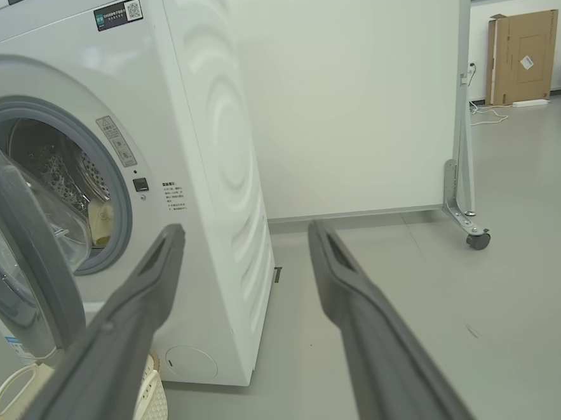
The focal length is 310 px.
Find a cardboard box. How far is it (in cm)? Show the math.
Position in the image: (520, 33)
Endpoints: (488, 56), (553, 58)
Span in the image = sqrt((553 - 488)^2 + (58 - 56)^2) = 65 px
Real span ≈ 53.6 cm
Distance = focal length * real span / span in the image = 310 * 53.6 / 65 = 255.6 cm
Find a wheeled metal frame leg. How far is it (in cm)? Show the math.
Position in the image: (478, 238)
Endpoints: (444, 172), (479, 249)
Span in the image = sqrt((479 - 444)^2 + (249 - 172)^2) = 85 px
Real span ≈ 26.4 cm
Distance = focal length * real span / span in the image = 310 * 26.4 / 85 = 96.3 cm
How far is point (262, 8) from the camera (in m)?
0.937
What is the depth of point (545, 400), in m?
0.501
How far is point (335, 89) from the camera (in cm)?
98.6
